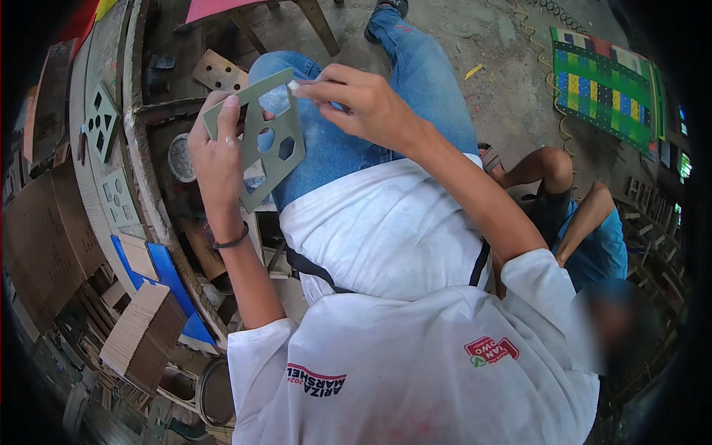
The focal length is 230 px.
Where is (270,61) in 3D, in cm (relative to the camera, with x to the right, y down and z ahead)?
(-13.5, -27.8, 28.8)

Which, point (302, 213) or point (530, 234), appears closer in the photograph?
point (530, 234)

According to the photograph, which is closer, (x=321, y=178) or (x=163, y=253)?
(x=321, y=178)

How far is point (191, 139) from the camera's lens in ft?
0.516

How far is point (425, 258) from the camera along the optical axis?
0.932ft

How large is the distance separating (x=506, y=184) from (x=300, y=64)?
0.839 metres

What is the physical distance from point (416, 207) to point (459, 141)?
13.2cm

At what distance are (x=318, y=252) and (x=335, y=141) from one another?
159mm

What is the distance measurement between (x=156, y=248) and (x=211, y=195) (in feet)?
1.033

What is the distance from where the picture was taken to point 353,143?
0.306 m

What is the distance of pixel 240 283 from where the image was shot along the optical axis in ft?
0.813

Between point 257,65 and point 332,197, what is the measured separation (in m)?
0.280

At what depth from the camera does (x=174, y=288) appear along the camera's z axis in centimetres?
39.8

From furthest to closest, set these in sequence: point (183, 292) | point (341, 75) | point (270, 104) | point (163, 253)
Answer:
point (183, 292) → point (163, 253) → point (270, 104) → point (341, 75)

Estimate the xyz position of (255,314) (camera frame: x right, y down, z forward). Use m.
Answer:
(-0.130, 0.115, 0.273)

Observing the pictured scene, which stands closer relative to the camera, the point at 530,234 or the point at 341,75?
the point at 341,75

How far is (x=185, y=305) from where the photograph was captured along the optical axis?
42.7cm

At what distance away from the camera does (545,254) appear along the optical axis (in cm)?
20.4

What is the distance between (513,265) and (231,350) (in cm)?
40.6

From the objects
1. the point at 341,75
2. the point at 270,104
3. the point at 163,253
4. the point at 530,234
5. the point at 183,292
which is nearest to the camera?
the point at 341,75

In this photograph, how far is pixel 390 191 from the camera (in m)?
0.298

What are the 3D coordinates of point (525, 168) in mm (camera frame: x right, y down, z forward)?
(594, -205, 590)

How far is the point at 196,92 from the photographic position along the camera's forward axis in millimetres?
444
